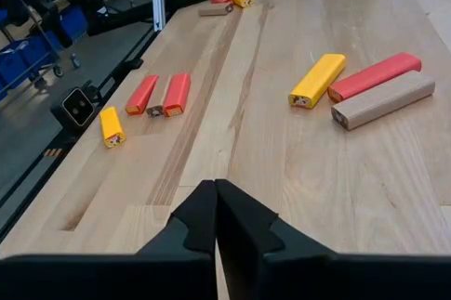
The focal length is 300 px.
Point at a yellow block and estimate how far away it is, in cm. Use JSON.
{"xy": [304, 96], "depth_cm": 28.1}
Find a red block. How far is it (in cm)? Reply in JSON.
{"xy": [404, 62], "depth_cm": 26.4}
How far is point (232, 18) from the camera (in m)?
0.535
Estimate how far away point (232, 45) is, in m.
0.454
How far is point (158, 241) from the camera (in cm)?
6.2
